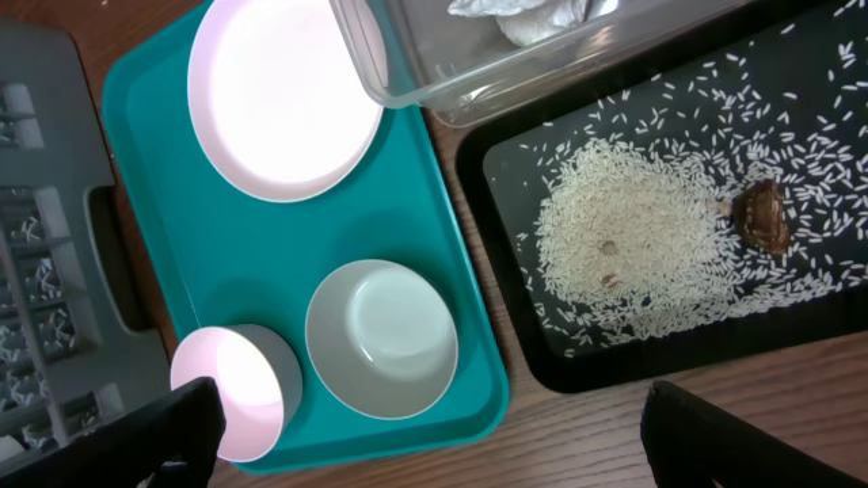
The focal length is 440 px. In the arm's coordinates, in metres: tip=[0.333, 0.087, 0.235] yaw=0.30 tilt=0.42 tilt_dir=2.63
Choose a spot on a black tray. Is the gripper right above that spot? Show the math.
Black tray: pixel (821, 319)
Spot straight below the gripper: (528, 249)
Offset right in the picture ~ 0.177 m
Offset up in the picture ~ -0.033 m
Picture right, in the arm's axes = (cos(yaw), sin(yaw)) = (cos(0.30), sin(0.30)) = (0.955, 0.296)
Picture up, in the arm's axes = (-sin(yaw), cos(yaw)) = (-0.296, 0.955)
Move = offset right * picture right + offset up * picture up = 0.177 * (0.955, 0.296) + (-0.033) * (-0.296, 0.955) = (0.179, 0.021) m
New position = tip + move = (0.333, 0.087) + (0.179, 0.021) = (0.512, 0.108) m
Distance to move = sqrt(0.179**2 + 0.021**2) = 0.180 m
Lined up (within 0.02 m)? 0.180 >= 0.02, so no
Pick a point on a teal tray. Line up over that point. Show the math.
Teal tray: pixel (246, 251)
Spot straight below the gripper: (528, 249)
Offset right in the picture ~ -0.254 m
Offset up in the picture ~ -0.015 m
Picture right, in the arm's axes = (cos(yaw), sin(yaw)) = (cos(0.30), sin(0.30)) = (0.955, 0.296)
Picture up, in the arm's axes = (-sin(yaw), cos(yaw)) = (-0.296, 0.955)
Move = offset right * picture right + offset up * picture up = -0.254 * (0.955, 0.296) + (-0.015) * (-0.296, 0.955) = (-0.238, -0.090) m
New position = tip + move = (0.333, 0.087) + (-0.238, -0.090) = (0.095, -0.003) m
Distance to move = sqrt((-0.238)**2 + (-0.090)**2) = 0.254 m
Lined up before moving (within 0.02 m)? 0.254 >= 0.02, so no
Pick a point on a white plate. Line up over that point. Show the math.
White plate: pixel (285, 113)
Spot straight below the gripper: (528, 249)
Offset right in the picture ~ -0.202 m
Offset up in the picture ~ 0.105 m
Picture right, in the arm's axes = (cos(yaw), sin(yaw)) = (cos(0.30), sin(0.30)) = (0.955, 0.296)
Picture up, in the arm's axes = (-sin(yaw), cos(yaw)) = (-0.296, 0.955)
Move = offset right * picture right + offset up * picture up = -0.202 * (0.955, 0.296) + 0.105 * (-0.296, 0.955) = (-0.224, 0.040) m
New position = tip + move = (0.333, 0.087) + (-0.224, 0.040) = (0.109, 0.127) m
Distance to move = sqrt((-0.224)**2 + 0.040**2) = 0.228 m
Lined up before moving (within 0.02 m)? 0.228 >= 0.02, so no
